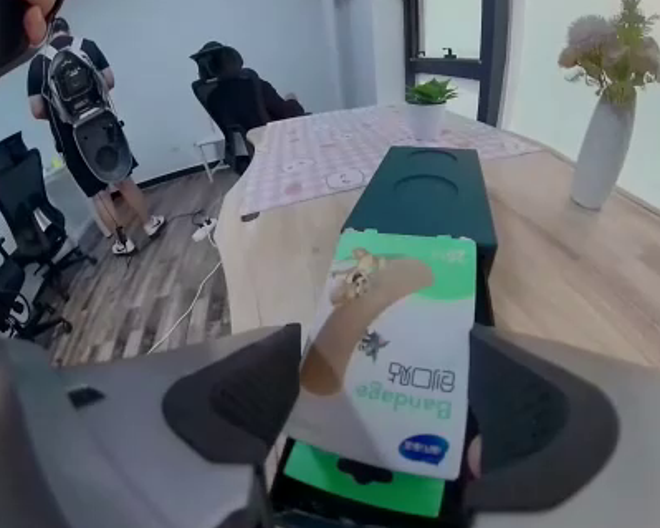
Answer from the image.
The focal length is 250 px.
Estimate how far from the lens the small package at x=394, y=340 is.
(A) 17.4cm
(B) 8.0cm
B
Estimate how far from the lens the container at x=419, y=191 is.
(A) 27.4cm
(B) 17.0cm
A
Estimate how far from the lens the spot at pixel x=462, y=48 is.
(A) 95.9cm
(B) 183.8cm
A
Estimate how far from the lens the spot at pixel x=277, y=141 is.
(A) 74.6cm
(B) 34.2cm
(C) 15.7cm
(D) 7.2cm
A
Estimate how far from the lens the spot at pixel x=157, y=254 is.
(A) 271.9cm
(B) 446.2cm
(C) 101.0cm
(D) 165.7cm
D
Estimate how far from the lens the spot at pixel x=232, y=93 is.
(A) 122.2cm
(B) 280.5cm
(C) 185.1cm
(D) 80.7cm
A
